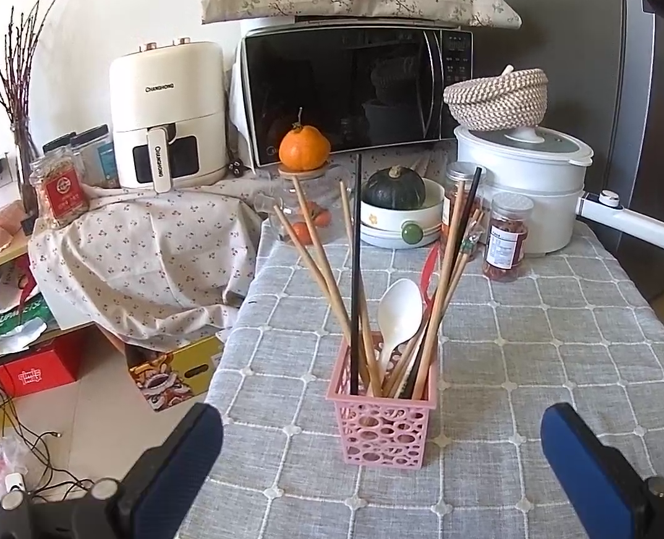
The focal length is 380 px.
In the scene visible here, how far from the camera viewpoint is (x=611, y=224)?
47.3 centimetres

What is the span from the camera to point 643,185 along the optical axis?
541 millimetres

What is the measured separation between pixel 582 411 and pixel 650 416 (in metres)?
0.09

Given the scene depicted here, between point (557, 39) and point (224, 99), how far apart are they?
70.3 cm

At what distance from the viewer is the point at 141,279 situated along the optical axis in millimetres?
668

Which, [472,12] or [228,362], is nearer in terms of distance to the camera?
[228,362]

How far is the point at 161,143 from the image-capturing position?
22.76 inches

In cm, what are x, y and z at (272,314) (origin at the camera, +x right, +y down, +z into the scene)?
(-7.8, 5.7, 49.1)

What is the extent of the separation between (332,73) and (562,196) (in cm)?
43.4

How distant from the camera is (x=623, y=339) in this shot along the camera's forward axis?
0.38 metres

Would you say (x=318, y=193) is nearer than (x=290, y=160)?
No

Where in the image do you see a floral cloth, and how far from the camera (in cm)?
(149,258), 65.8 cm

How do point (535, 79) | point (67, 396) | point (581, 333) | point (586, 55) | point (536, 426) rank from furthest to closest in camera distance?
1. point (67, 396)
2. point (586, 55)
3. point (535, 79)
4. point (581, 333)
5. point (536, 426)

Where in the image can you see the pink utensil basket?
(383,420)

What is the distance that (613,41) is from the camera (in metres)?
0.47

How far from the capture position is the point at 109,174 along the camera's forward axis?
68.6 cm

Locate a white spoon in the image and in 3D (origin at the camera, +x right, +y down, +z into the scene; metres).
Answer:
[400, 313], at (0.052, 0.034, 0.289)

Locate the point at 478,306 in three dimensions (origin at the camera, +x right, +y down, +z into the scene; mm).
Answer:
(191, 47, 471)

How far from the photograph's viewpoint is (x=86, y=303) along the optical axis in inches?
24.92

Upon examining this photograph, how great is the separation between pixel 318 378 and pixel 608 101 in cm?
71.0
